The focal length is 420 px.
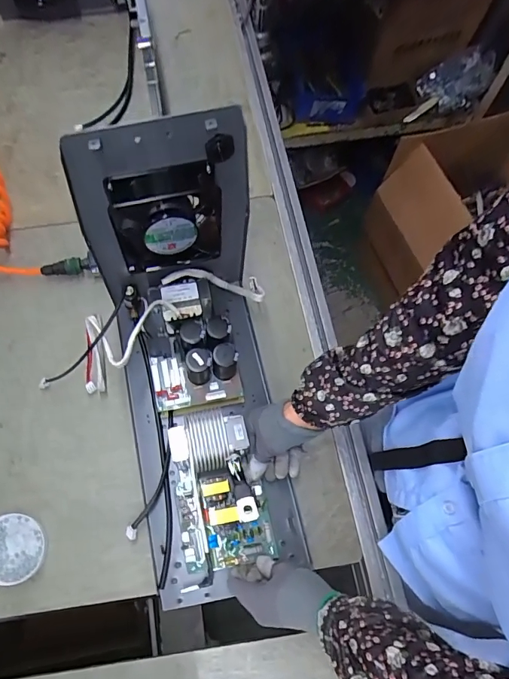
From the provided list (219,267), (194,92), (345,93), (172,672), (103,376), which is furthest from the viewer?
(345,93)

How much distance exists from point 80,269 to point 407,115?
4.136 ft

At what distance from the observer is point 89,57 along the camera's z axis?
0.912m

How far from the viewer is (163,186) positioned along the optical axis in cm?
48.0

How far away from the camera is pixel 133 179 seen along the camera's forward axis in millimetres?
462

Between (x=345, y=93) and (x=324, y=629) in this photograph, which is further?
(x=345, y=93)

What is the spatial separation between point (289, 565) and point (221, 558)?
0.311 feet

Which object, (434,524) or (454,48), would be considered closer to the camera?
(434,524)

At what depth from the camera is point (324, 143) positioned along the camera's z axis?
1.547 meters

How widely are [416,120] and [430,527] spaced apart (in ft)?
4.728

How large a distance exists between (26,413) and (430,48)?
1615 millimetres

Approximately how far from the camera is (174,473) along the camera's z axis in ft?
1.827

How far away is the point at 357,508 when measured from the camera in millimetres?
582

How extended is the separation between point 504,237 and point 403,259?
1349mm

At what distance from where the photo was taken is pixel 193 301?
0.602 meters

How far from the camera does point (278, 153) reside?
2.879 ft

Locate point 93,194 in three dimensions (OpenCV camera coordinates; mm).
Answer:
(-179, -153, 471)

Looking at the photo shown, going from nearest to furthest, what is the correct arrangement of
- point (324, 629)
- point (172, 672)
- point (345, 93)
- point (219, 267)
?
point (324, 629)
point (172, 672)
point (219, 267)
point (345, 93)

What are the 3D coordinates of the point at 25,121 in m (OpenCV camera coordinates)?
(-0.441, -0.406, 0.825)

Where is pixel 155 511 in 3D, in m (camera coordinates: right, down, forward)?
(-0.135, 0.234, 0.530)

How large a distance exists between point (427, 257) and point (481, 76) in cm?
51.9

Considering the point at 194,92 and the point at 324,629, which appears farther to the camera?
the point at 194,92

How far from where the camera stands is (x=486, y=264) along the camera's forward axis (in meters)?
0.339
